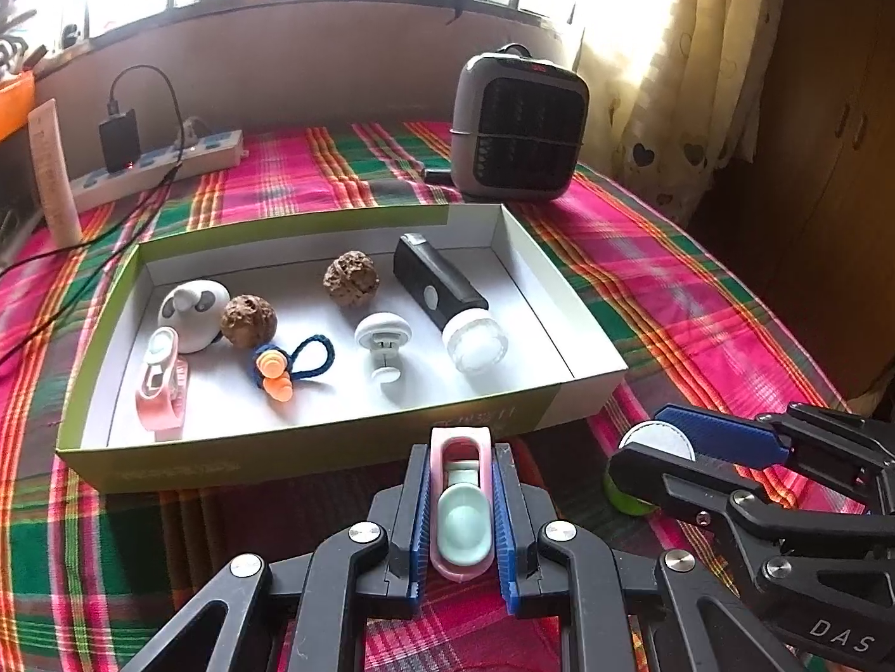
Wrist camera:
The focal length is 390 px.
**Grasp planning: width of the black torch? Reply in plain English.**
Side to side, the width of the black torch is about 2.9 centimetres.

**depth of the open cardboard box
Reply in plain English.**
The open cardboard box appears at a camera distance of 15.3 centimetres.

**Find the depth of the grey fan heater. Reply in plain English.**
The grey fan heater has a depth from the camera of 27.7 centimetres.

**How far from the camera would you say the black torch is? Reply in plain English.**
The black torch sits 19.2 centimetres from the camera.

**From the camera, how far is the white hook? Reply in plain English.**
In this image, the depth of the white hook is roughly 17.1 centimetres.

